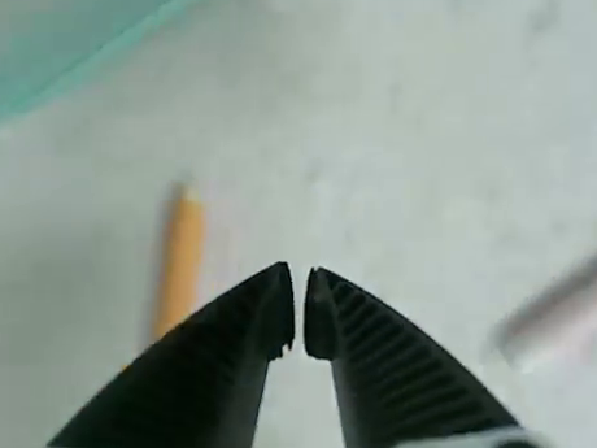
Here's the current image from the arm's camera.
<question>Compute the norm of the vector from the spot at pixel <548, 99> to the spot at pixel <536, 348>. [inches] Return JSON.</question>
<answer>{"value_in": 3.4}</answer>
<question>Say the depth of the spot at pixel <78, 361>. [inches] Return JSON.</question>
<answer>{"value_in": 8.3}</answer>
<question>How far from the camera would you say the spot at pixel <497, 127> is, in inches? Return JSON.</question>
<answer>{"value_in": 7.9}</answer>
<question>From where this photo was taken, how far away is the spot at pixel <536, 348>, in inches? Return JSON.</question>
<answer>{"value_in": 8.0}</answer>
<question>Guess how far the spot at pixel <418, 404> is from the lens. [inches] Return JSON.</question>
<answer>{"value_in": 3.6}</answer>
<question>How far back from the lens is the spot at pixel <3, 69>, in inches? Return JSON.</question>
<answer>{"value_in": 8.2}</answer>
<question>Taking depth into account, what's the distance between the spot at pixel <439, 312> and the spot at pixel <3, 69>, in inches? Return JSON.</question>
<answer>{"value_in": 6.8}</answer>
